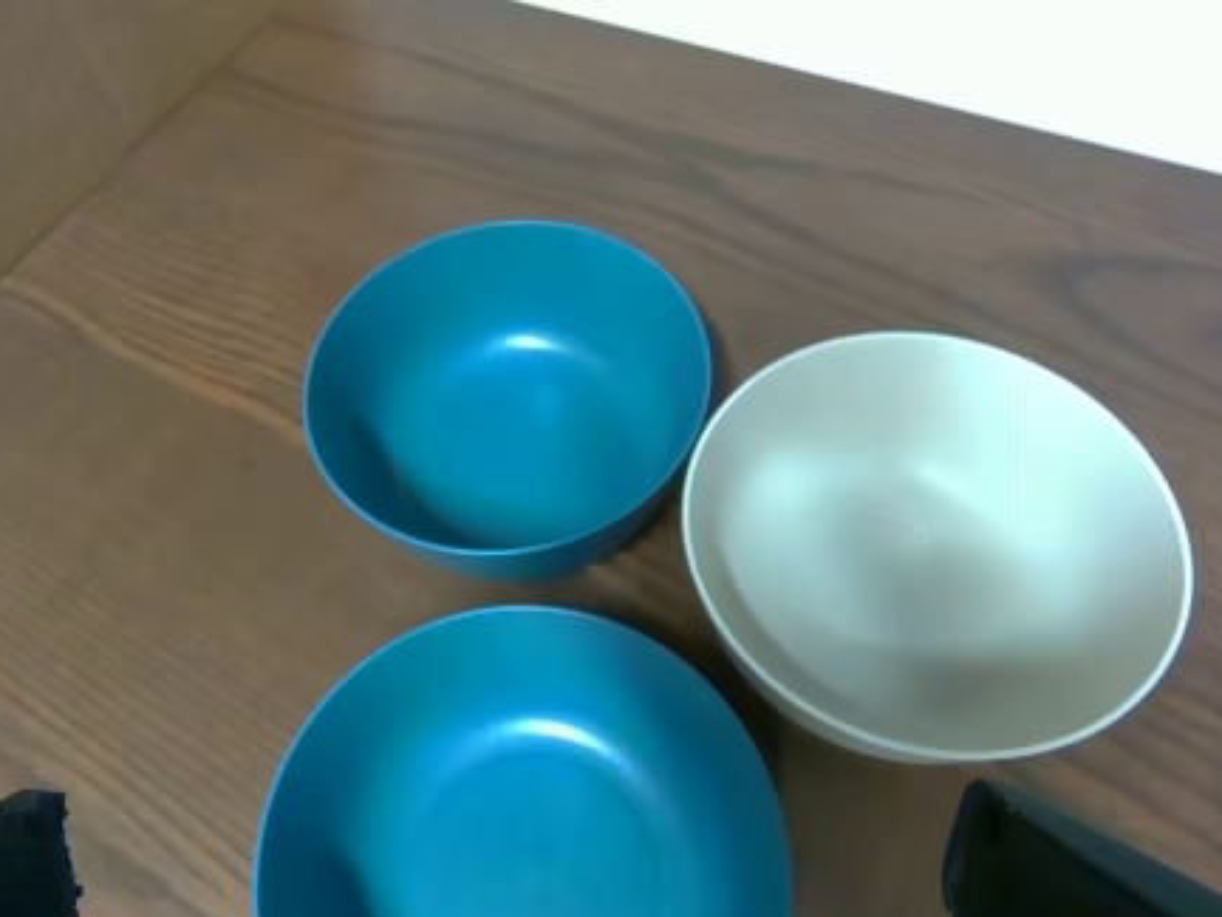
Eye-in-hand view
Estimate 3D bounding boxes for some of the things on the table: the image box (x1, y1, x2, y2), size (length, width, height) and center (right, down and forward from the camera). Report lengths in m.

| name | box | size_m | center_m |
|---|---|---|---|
| white bowl | [685, 331, 1194, 761] | [0.161, 0.159, 0.063] | [0.111, 0.037, 0.368] |

